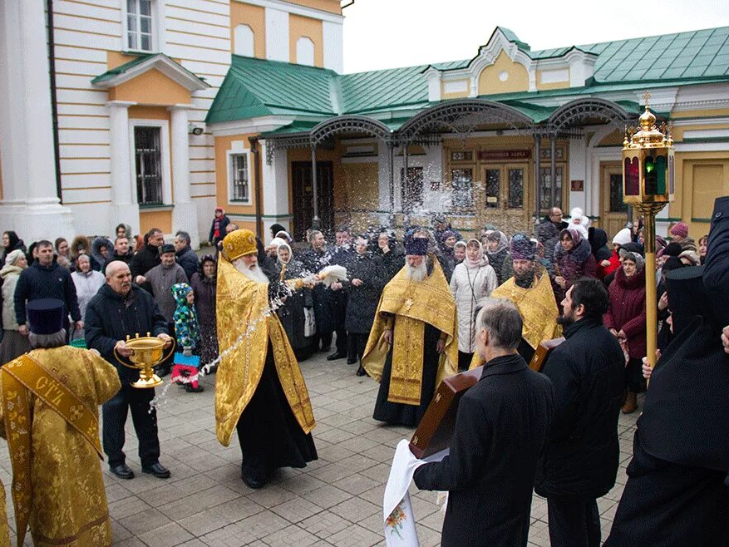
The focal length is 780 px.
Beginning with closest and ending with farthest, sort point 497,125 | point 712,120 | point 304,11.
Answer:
point 712,120 → point 497,125 → point 304,11

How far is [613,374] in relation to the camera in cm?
415

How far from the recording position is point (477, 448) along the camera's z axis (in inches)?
127

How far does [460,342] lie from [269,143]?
13.1m

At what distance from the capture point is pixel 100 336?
5.98m

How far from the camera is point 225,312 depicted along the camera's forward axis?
5.94 m

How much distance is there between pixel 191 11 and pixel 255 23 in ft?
8.61

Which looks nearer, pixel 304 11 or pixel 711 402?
pixel 711 402

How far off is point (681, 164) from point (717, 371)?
12.6 metres

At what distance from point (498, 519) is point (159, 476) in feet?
11.8

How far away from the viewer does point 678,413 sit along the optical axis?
11.2 ft

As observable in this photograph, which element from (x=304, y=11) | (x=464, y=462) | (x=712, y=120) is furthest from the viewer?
(x=304, y=11)

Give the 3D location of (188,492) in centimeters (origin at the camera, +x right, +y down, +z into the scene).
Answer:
(-133, 165, 585)

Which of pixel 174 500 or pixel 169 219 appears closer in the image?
pixel 174 500

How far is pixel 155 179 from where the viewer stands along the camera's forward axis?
65.1ft

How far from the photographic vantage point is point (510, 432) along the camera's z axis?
10.7 ft

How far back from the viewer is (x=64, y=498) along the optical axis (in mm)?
4544

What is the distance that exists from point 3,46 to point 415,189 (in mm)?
9671

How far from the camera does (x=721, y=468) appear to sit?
3.31m

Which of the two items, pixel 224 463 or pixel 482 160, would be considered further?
pixel 482 160

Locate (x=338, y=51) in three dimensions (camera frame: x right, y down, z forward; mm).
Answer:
(-836, -7190, 25175)

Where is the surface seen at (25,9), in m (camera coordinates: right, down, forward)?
(-6.96, -5.42, 15.84)

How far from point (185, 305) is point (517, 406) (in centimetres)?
636
